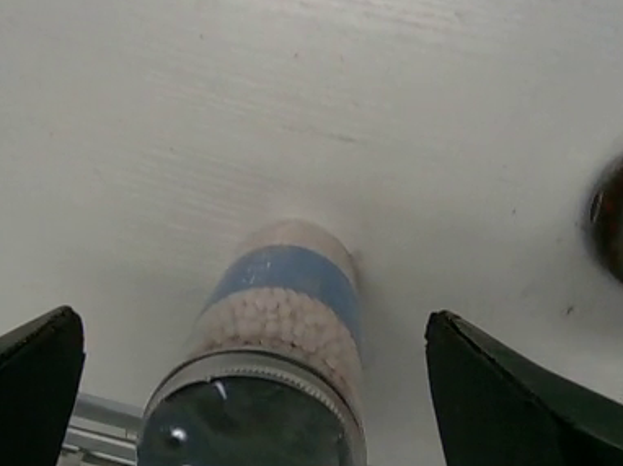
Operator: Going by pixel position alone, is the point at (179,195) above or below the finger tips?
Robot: Above.
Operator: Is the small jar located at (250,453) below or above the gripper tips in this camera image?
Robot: Below.
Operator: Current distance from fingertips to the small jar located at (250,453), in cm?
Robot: 3.0 cm.
